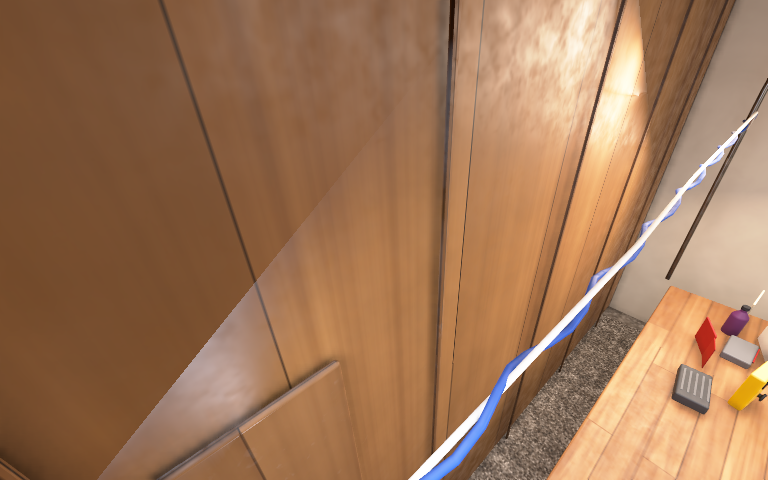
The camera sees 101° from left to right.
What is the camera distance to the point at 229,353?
0.48 m

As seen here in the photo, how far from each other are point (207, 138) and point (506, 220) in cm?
79.2

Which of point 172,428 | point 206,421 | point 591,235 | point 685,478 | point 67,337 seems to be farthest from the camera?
point 591,235

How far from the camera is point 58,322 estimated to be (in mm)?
334

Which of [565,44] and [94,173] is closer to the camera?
[94,173]

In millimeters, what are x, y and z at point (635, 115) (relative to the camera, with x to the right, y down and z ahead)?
(1061, -525, 1348)

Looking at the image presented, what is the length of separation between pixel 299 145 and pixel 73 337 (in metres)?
0.34

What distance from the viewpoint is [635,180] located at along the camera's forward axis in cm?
178.1

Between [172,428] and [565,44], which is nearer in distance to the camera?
[172,428]

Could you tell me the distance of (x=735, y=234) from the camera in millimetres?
2079

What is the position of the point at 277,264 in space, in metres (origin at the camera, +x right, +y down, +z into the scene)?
(-0.160, 0.037, 0.480)

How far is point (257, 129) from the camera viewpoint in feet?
1.28

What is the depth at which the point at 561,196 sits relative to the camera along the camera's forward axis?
1.14 metres

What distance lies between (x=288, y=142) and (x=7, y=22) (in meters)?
0.24

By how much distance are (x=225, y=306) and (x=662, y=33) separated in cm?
170.4

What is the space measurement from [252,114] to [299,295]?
0.28 metres

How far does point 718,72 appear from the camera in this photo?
1.88m

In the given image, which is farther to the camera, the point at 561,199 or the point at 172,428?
the point at 561,199

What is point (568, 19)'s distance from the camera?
748mm

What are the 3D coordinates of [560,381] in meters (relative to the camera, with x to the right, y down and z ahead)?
(1.268, 1.017, 2.295)

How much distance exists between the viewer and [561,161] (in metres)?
1.02

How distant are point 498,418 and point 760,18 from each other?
255.4 centimetres

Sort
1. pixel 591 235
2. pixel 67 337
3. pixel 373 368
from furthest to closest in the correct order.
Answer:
pixel 591 235, pixel 373 368, pixel 67 337
